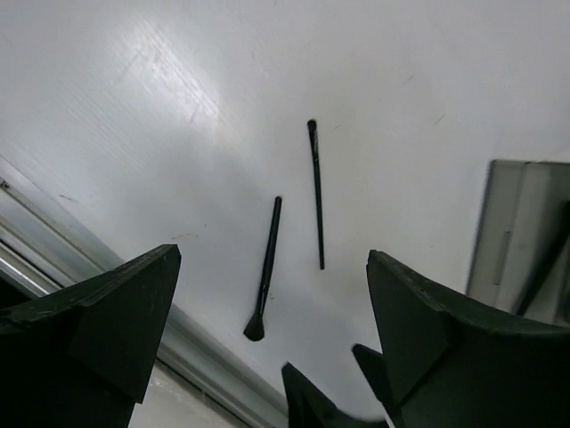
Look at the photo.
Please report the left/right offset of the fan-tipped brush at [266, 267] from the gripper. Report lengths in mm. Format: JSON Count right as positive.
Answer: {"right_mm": -16}
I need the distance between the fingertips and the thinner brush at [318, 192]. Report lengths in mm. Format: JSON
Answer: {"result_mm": 262}
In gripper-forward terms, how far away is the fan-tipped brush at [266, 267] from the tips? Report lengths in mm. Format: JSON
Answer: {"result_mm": 130}
